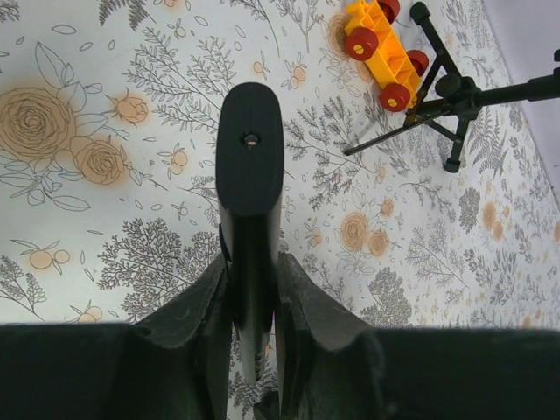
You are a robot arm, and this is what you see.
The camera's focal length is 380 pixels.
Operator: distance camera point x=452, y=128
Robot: 47.5cm
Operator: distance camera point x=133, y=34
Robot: 23.4cm
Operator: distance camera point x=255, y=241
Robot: 8.2cm
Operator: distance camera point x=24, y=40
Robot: 19.8cm
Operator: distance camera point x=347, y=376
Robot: 3.8cm
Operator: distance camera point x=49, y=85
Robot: 20.7cm
